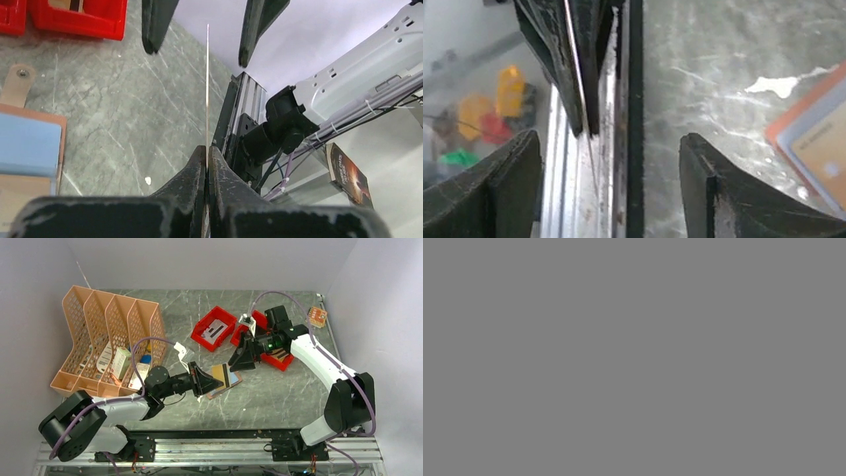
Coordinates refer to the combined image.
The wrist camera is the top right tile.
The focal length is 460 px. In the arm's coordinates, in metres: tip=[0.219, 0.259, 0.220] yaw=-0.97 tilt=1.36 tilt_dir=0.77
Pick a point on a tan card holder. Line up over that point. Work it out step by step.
Tan card holder: at (785, 120)
Spot straight below the gripper: (817, 213)
Offset right in the image ≈ -0.008 m
Offset up in the image ≈ 0.063 m
Image right, in the arm's axes = (cos(yaw), sin(yaw)) = (cos(-0.97), sin(-0.97)) = (0.565, -0.825)
Image up, in the arm's axes = (-sin(yaw), cos(yaw)) = (0.825, 0.565)
Move = offset right · image right + offset up · image up = -0.008 · (0.565, -0.825) + 0.063 · (0.825, 0.565) = (0.047, 0.042) m
Goal = tip + move = (0.219, 0.259) + (0.047, 0.042) = (0.266, 0.301) m
Distance to move = √(0.047² + 0.042²) = 0.063 m
Lined up to begin with (within 0.02 m)? 0.063 ≥ 0.02, so no
